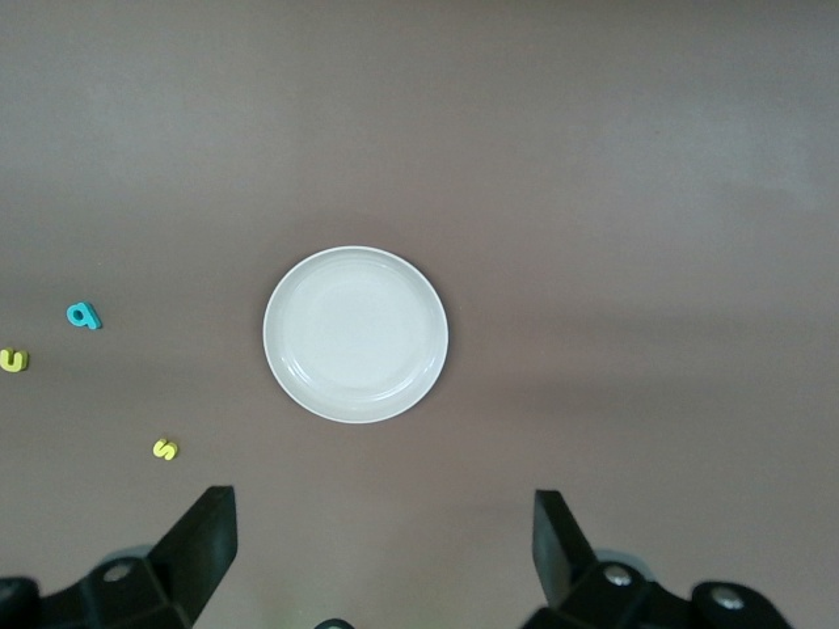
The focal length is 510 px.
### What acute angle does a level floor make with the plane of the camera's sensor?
About 13 degrees

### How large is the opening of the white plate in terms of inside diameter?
About 188mm

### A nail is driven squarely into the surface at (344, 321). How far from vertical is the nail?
About 1 degree

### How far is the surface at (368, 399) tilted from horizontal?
About 22 degrees

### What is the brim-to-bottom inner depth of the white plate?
About 19mm

